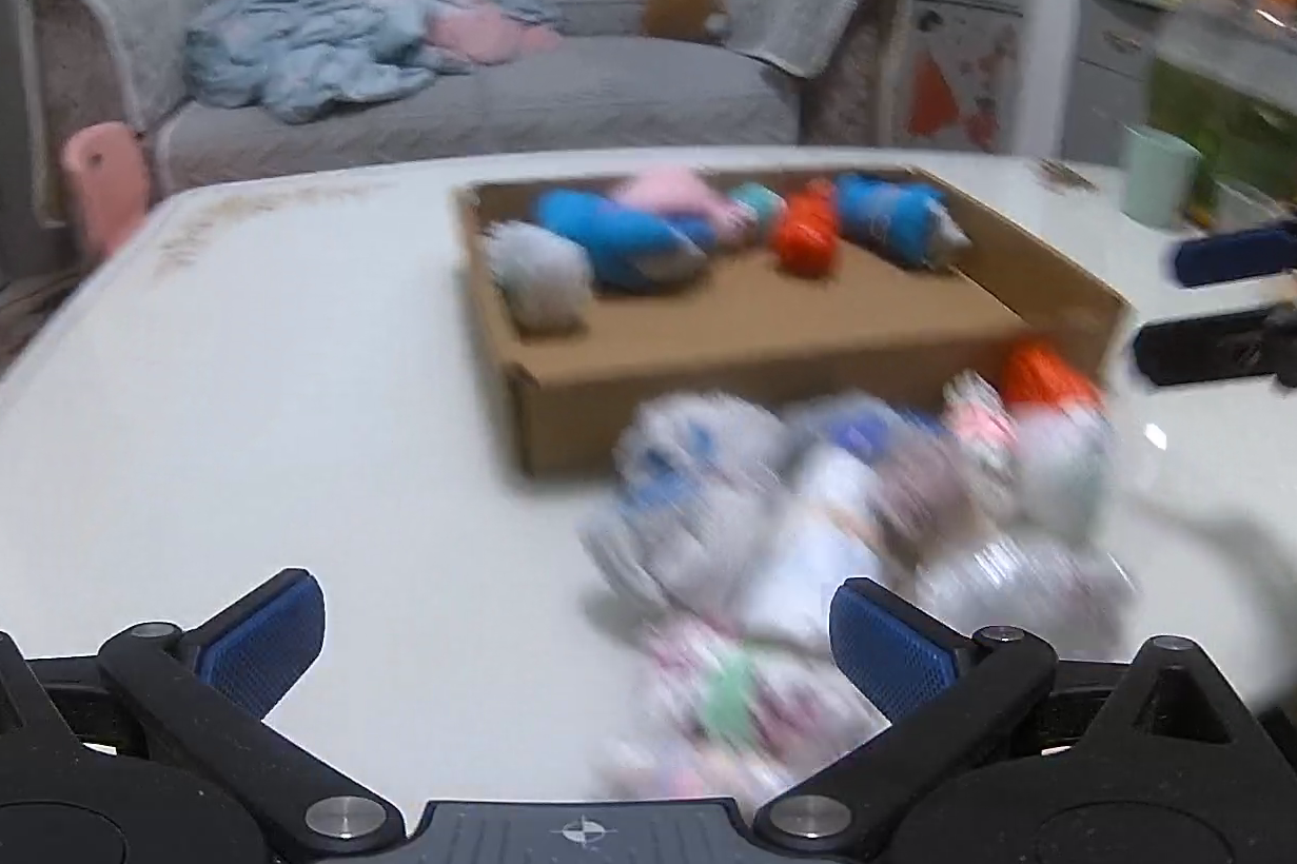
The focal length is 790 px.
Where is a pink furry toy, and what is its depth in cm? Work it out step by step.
Position in the image: (669, 191)
Endpoints: (634, 178), (757, 228)
Size in the image = √((757 - 634)² + (228 - 178)²) = 133 px
Real size ≈ 8.3 cm
Distance from the camera = focal length · real size / size in the image = 790 · 8.3 / 133 = 49.3 cm
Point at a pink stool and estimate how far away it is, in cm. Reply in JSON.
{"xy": [107, 176], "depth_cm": 105.1}
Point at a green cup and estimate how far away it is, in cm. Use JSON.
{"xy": [1161, 162], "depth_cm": 56.2}
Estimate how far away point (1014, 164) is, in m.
0.730
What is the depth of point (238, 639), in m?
0.101
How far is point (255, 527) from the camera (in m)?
0.293
